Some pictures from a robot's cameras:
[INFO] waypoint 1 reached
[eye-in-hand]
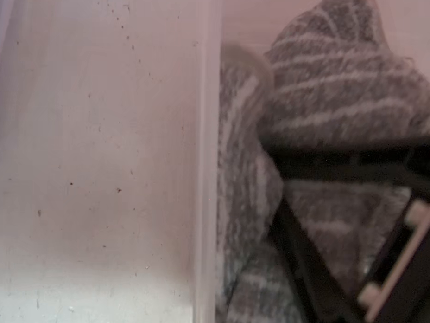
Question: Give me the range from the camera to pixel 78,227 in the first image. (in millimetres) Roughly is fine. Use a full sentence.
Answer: As far as I can tell, pixel 78,227 in the first image is 138 mm from the camera.

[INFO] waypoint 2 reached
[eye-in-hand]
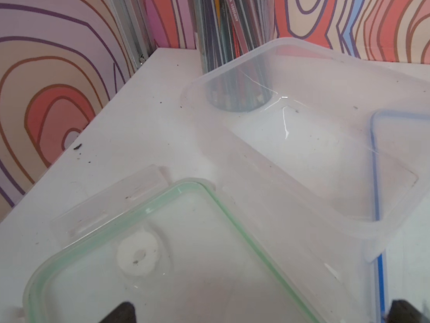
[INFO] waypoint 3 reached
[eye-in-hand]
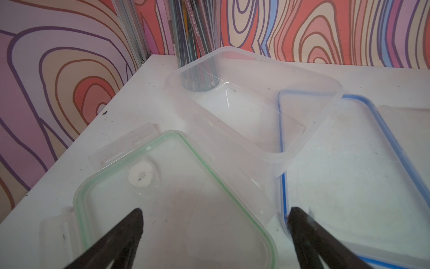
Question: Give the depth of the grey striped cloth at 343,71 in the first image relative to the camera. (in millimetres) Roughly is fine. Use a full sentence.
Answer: The grey striped cloth at 343,71 in the first image sits 116 mm from the camera.

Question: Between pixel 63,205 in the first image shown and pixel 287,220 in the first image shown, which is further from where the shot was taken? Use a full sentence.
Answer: Between pixel 287,220 in the first image shown and pixel 63,205 in the first image shown, the object deeper in the scene is pixel 63,205 in the first image shown.

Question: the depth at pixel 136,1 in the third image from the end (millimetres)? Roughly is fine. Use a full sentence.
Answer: The photo places pixel 136,1 in the third image from the end at a depth of 155 mm.

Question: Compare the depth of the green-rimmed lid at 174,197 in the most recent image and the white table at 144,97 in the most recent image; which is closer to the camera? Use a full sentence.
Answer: Comparing how far the green-rimmed lid at 174,197 in the most recent image and the white table at 144,97 in the most recent image are from the camera, the nearer is the green-rimmed lid.

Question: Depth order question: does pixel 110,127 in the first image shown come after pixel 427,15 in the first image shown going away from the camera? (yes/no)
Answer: No

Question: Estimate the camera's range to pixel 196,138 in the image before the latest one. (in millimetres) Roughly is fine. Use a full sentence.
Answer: Pixel 196,138 in the image before the latest one lies at roughly 286 mm from the camera.

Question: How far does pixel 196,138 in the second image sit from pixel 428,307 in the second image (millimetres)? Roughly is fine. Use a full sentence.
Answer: distance from pixel 428,307 in the second image to pixel 196,138 in the second image is roughly 238 mm

